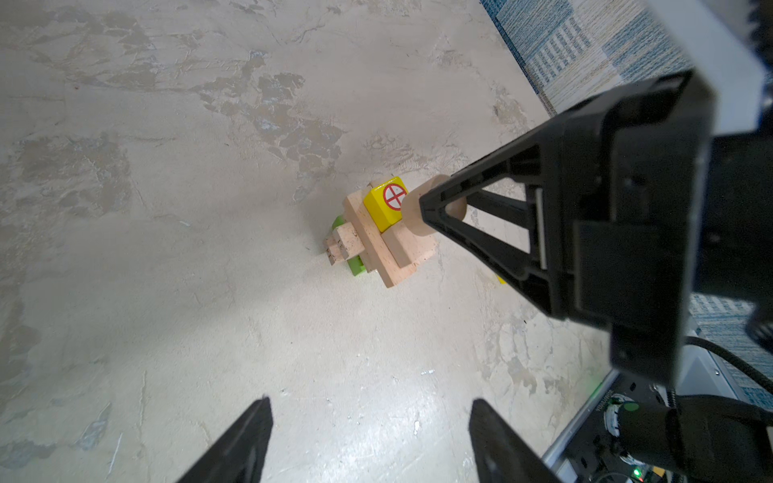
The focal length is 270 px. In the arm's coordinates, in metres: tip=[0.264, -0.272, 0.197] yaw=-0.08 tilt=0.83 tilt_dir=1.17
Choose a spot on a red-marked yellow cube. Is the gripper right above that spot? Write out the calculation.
Red-marked yellow cube: pixel (382, 202)
Going straight down, the gripper lands at: (305, 348)
Error right in the image: about 0.036 m
Error up in the image: about 0.100 m
Image right, in the arm's axes = (cos(yaw), sin(yaw)) = (cos(-0.08), sin(-0.08)) = (0.997, -0.080)
Image up, in the arm's axes = (-sin(yaw), cos(yaw)) = (0.080, 0.997)
Move = error right * image right + error up * image up = 0.036 * (0.997, -0.080) + 0.100 * (0.080, 0.997) = (0.044, 0.097) m
Target = tip + move = (0.264, -0.272) + (0.044, 0.097) = (0.308, -0.175) m
Length of the move = sqrt(0.044^2 + 0.097^2) = 0.107 m
Lined up (within 0.02 m)? 0.107 >= 0.02, so no
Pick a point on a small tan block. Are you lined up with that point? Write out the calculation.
Small tan block: pixel (412, 248)
Going straight down, the gripper lands at: (305, 348)
Error right in the image: about 0.058 m
Error up in the image: about 0.069 m
Image right, in the arm's axes = (cos(yaw), sin(yaw)) = (cos(-0.08), sin(-0.08)) = (0.997, -0.080)
Image up, in the arm's axes = (-sin(yaw), cos(yaw)) = (0.080, 0.997)
Move = error right * image right + error up * image up = 0.058 * (0.997, -0.080) + 0.069 * (0.080, 0.997) = (0.063, 0.064) m
Target = tip + move = (0.264, -0.272) + (0.063, 0.064) = (0.327, -0.208) m
Length of the move = sqrt(0.063^2 + 0.064^2) = 0.090 m
Lined up (within 0.02 m)? 0.090 >= 0.02, so no
